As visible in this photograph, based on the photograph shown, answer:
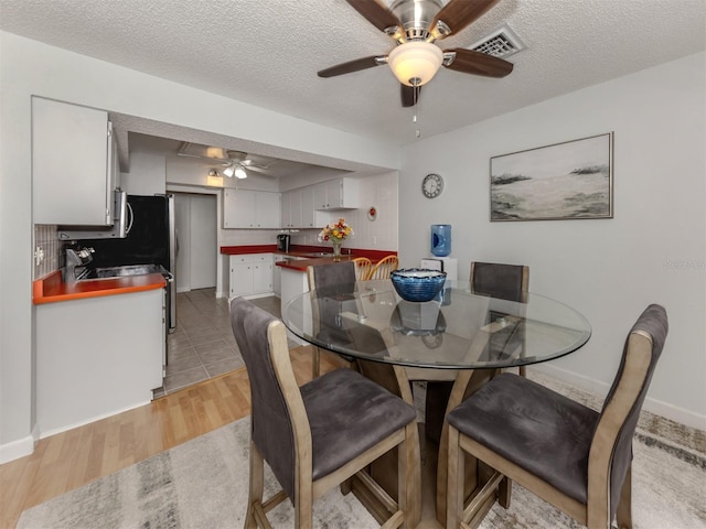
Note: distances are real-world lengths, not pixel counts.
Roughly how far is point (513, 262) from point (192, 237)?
5.82 m

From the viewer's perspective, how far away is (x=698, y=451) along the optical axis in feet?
5.61

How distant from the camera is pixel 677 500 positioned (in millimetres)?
1384

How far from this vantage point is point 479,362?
3.62 ft

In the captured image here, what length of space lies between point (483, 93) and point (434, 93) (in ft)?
1.33

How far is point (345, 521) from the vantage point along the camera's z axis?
1.29 metres

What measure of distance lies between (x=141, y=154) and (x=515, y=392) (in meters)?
4.81

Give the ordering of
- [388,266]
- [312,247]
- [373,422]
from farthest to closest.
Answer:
[312,247]
[388,266]
[373,422]

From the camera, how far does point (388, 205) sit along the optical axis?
162 inches

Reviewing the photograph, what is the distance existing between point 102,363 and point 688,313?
3935 millimetres

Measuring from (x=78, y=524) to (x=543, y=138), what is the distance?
3810 millimetres

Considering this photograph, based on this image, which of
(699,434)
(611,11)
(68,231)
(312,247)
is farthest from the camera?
(312,247)

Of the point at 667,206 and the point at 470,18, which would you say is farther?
the point at 667,206

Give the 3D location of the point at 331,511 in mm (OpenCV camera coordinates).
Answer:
(-97, 1115, 1334)

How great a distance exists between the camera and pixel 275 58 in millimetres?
1918

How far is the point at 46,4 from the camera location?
1.47 m

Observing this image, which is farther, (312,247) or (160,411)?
(312,247)

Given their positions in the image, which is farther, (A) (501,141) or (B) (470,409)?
(A) (501,141)

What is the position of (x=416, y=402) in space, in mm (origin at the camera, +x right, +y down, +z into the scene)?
(472, 1029, 2203)

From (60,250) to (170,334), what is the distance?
4.69ft

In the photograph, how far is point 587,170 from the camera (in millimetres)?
2324

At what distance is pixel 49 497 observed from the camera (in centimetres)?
140

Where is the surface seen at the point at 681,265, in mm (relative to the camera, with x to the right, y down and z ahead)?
(2198, 4, 1984)
